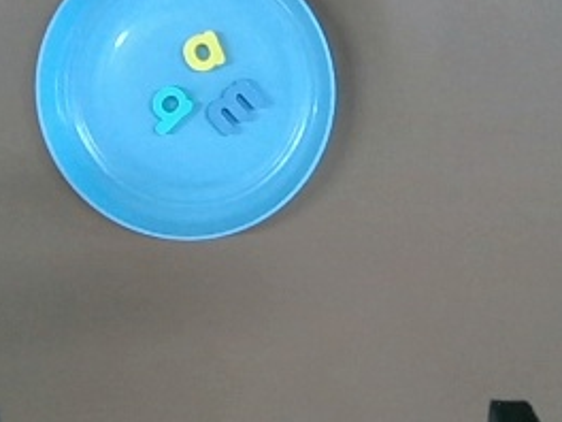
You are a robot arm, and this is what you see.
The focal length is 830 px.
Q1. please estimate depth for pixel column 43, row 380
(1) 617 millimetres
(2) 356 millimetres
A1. (1)

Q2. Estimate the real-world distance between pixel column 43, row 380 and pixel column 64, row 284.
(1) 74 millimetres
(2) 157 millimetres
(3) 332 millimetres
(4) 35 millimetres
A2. (1)

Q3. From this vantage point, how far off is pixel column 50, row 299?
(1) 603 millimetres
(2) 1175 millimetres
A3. (1)

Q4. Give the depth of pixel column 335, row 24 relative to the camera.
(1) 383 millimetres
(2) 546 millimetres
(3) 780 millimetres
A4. (2)

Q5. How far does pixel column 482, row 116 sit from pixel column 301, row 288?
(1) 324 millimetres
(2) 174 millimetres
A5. (2)

